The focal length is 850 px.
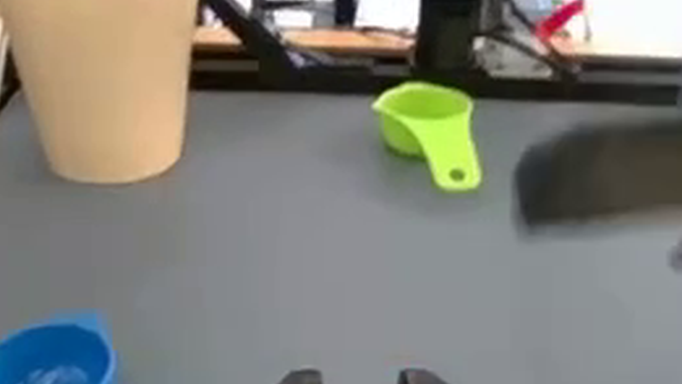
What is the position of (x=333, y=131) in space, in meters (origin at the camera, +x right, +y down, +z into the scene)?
(-0.007, -0.046, 0.689)

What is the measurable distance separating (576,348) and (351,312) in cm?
11.6

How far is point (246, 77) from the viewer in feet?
2.470

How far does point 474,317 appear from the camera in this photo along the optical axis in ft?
1.481

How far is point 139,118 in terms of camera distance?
573 mm

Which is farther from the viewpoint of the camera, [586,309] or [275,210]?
[275,210]

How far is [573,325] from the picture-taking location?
1.459 ft

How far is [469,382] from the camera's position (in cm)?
40.0

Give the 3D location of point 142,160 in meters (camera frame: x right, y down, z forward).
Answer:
(-0.139, -0.021, 0.592)

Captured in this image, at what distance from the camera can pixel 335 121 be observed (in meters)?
0.706

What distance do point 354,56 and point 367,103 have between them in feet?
0.182

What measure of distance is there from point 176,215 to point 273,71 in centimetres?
23.3

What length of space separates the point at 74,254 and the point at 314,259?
0.146 m

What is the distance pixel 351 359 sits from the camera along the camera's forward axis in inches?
16.41

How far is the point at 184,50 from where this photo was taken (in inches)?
22.77

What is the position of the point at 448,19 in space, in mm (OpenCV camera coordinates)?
(88, -141, 731)

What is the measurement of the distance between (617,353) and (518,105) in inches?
13.84

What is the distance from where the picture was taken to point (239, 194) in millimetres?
583

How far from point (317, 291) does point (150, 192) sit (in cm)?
17.5
